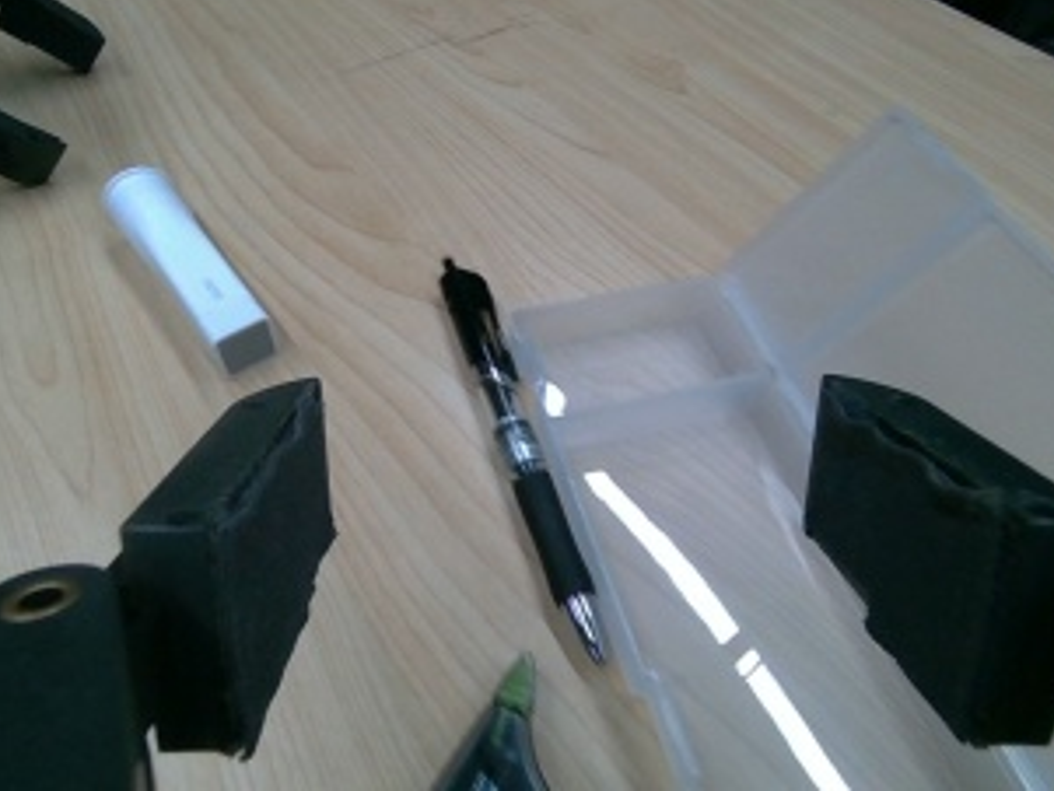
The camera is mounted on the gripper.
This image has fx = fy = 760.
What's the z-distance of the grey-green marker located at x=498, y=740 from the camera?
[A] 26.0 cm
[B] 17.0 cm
B
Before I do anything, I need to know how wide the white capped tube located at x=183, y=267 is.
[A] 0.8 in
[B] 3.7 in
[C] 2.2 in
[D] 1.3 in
A
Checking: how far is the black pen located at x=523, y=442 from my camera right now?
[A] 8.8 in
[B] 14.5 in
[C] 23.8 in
A
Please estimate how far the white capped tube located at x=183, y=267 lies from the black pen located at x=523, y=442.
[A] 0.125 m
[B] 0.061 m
A
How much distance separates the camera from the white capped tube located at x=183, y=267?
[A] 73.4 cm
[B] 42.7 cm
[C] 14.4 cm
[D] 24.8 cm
D
